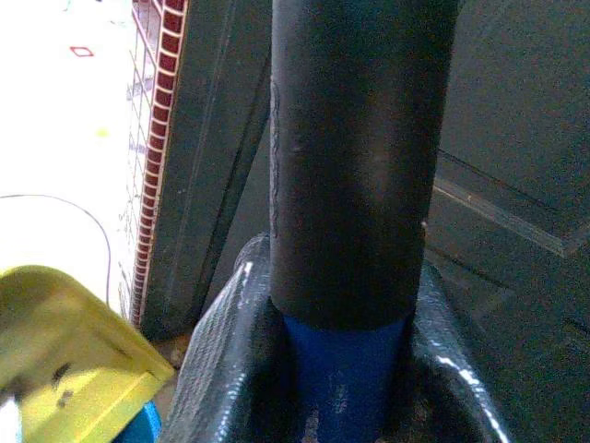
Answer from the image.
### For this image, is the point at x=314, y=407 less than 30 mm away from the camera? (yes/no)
No.

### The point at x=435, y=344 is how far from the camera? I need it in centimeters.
Around 5.7 cm.

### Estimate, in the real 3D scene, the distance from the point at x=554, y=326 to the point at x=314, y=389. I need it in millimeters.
538 mm

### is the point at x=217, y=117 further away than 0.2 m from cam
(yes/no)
Yes.

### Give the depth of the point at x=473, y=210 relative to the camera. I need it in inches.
Depth: 16.5 in.

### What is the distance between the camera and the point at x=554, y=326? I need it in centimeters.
The point at x=554, y=326 sits about 47.3 cm away.

